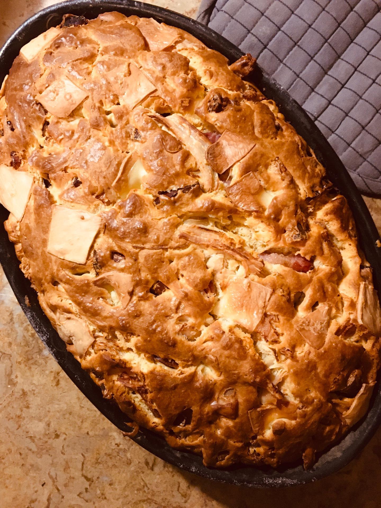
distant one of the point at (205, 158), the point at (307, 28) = the point at (307, 28)
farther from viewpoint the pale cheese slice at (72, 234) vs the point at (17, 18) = the point at (17, 18)
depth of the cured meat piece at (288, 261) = 37.5 cm
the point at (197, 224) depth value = 37.6 cm
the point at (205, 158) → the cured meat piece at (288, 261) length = 9.0 cm
